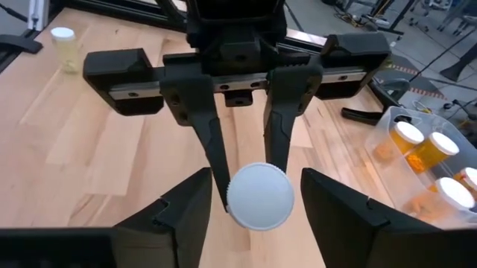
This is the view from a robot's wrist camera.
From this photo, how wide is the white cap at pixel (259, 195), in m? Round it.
0.03 m
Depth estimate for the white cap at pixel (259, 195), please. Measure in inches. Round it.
4 in
